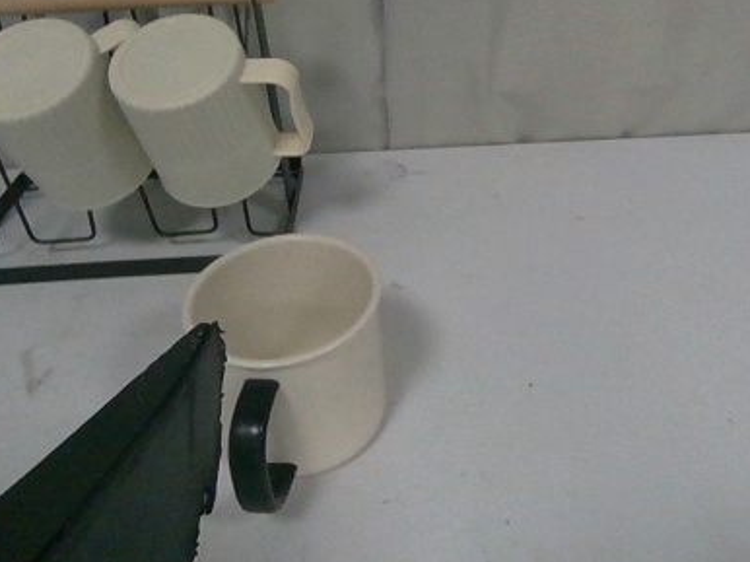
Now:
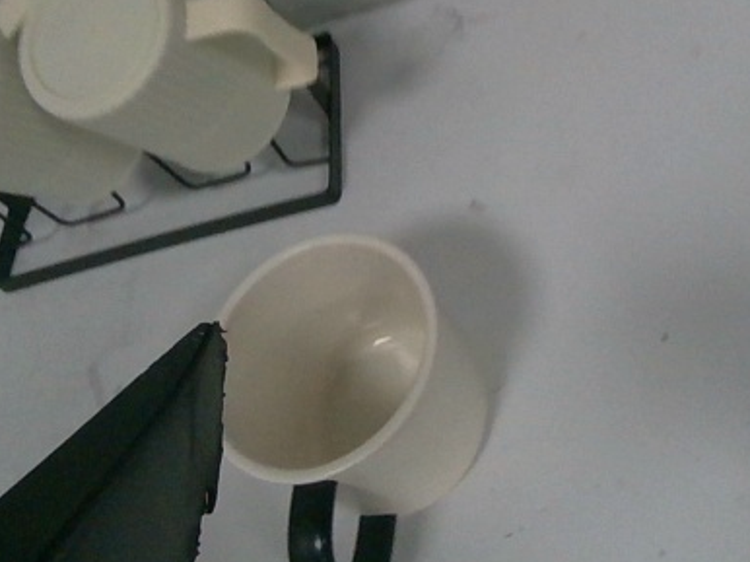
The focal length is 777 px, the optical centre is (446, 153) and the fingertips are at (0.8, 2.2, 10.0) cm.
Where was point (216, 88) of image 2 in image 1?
[236, 131]
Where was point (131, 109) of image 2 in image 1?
[176, 117]
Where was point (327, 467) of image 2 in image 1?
[278, 365]
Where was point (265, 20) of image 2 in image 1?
[295, 87]
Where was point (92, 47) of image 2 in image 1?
[169, 67]
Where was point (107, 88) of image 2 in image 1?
[170, 95]
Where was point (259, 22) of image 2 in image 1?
[292, 85]
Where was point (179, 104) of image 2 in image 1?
[208, 129]
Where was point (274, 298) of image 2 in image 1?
[240, 281]
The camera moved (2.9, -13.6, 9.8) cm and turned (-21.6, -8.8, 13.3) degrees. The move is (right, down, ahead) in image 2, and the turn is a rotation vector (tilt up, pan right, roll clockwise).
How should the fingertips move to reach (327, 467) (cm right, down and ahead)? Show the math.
In image 1: (278, 365)
Lens distortion: small
Without the rotation = (278, 365) rotated by (21.6, 8.8, -13.3) degrees = (421, 85)
Disparity in y = 85 - 467 = -382 px
Pixels from centre = 85 - 153 = -68 px
Depth = (focal length * move down - pixels from centre * move ahead) / disparity = (777 * (-13.6) - (-68) * 9.8) / (-382) = (-10567.2 - (-666.4)) / (-382) = -9900.8 / (-382) = 25.9 cm
Right of the camera = (x - centre x) * depth / focal length = (327 - 446) * 25.9 / 777 = -4.0 cm
Down from the camera = (y - centre y) * depth / focal length = (467 - 153) * 25.9 / 777 = 10.5 cm
Offset = (right, down, depth) - fingertips = (-4.0, 10.5, 25.9) - (0.8, 2.2, 10.0) = (-4.8, 8.3, 15.9) cm
Is that point where the fingertips would close? no
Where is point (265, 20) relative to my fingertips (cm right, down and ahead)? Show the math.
In image 1: (295, 87)
Lens distortion: small
Without the rotation = (295, 87) rotated by (21.6, 8.8, -13.3) degrees = (359, -199)
Disparity in y = -199 - 20 = -219 px
Pixels from centre = -199 - 153 = -352 px
Depth = (focal length * move down - pixels from centre * move ahead) / disparity = (777 * (-13.6) - (-352) * 9.8) / (-219) = (-10567.2 - (-3449.6)) / (-219) = -7117.6 / (-219) = 32.5 cm
Right of the camera = (x - centre x) * depth / focal length = (265 - 446) * 32.5 / 777 = -7.6 cm
Down from the camera = (y - centre y) * depth / focal length = (20 - 153) * 32.5 / 777 = -5.6 cm
Offset = (right, down, depth) - fingertips = (-7.6, -5.6, 32.5) - (0.8, 2.2, 10.0) = (-8.4, -7.8, 22.5) cm
Is that point where the fingertips would close? no
